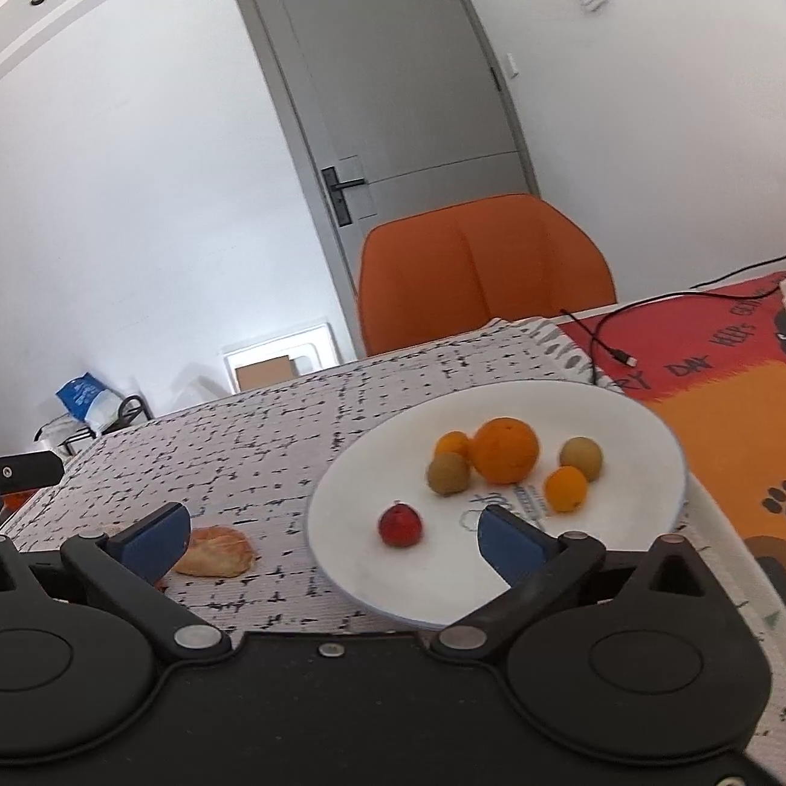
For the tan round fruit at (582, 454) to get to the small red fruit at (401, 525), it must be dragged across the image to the left.
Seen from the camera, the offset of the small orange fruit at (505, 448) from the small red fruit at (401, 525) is 6cm right, 4cm up and 1cm forward.
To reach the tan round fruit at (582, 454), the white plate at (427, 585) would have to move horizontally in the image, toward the right.
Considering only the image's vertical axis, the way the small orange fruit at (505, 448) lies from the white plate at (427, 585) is up.
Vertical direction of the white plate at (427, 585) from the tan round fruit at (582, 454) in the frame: down
